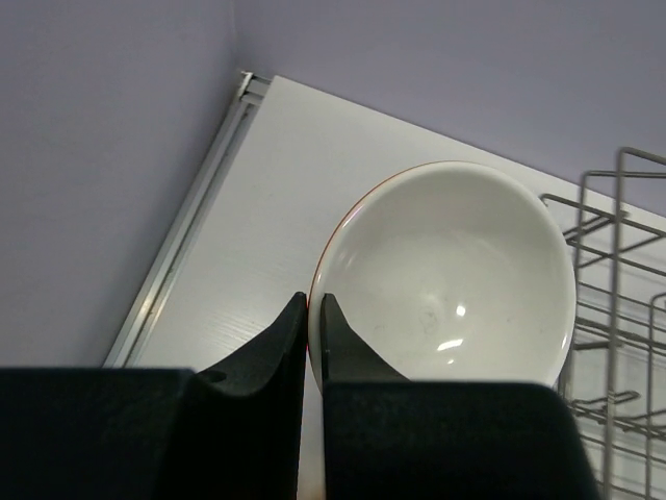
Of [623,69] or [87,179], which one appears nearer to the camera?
[87,179]

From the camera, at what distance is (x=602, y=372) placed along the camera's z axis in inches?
19.13

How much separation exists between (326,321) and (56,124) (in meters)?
0.259

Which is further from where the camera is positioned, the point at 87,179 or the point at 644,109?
the point at 644,109

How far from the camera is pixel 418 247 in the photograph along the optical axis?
188mm

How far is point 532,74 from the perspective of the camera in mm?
451

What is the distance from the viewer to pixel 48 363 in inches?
13.59

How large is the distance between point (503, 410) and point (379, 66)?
537 millimetres

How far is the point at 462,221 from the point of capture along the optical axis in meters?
0.181

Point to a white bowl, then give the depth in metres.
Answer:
[447,271], 0.193 metres

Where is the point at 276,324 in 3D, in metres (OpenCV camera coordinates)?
(-0.015, 0.019, 0.110)

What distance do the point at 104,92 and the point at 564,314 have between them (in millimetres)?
336

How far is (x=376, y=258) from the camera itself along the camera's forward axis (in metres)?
0.182

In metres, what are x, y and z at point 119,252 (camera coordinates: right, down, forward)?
(-0.212, 0.000, 0.405)

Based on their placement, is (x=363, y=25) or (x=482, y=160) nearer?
(x=363, y=25)

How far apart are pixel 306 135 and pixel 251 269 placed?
0.199m

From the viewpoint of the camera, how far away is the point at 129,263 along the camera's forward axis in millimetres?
432

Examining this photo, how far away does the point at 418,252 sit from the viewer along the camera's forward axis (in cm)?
18.9
